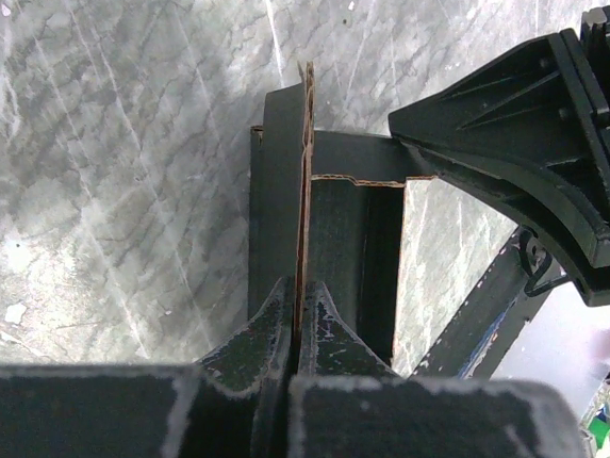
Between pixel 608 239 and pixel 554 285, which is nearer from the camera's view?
pixel 608 239

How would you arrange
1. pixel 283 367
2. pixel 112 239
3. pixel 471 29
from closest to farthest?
pixel 283 367 → pixel 112 239 → pixel 471 29

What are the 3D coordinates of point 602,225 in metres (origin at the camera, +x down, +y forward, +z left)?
(-0.001, 0.148, -0.099)

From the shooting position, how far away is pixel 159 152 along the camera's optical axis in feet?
0.633

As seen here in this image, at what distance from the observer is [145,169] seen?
7.52 inches

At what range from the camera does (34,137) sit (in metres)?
0.165

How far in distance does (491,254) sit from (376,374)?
1.118ft

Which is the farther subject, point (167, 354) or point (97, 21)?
point (167, 354)

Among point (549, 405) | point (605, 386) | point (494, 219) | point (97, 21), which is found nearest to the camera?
point (549, 405)

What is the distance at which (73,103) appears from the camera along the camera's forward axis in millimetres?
169

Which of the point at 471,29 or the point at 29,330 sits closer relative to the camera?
the point at 29,330

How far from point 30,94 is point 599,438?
3.247 feet

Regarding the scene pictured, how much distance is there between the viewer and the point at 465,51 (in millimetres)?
292

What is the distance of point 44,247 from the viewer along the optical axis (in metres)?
0.176

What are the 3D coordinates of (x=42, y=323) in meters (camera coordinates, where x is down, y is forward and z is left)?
(0.037, 0.183, 0.103)

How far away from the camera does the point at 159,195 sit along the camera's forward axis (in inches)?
7.78

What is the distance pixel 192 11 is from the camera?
18.5 cm

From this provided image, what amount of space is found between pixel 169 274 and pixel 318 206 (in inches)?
3.27

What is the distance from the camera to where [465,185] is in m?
0.220

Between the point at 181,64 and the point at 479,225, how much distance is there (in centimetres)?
26.2

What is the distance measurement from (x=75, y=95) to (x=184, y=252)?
0.258ft

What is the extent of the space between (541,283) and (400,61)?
286 mm

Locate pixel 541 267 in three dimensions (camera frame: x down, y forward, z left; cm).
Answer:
(3.6, 41.0, -21.6)
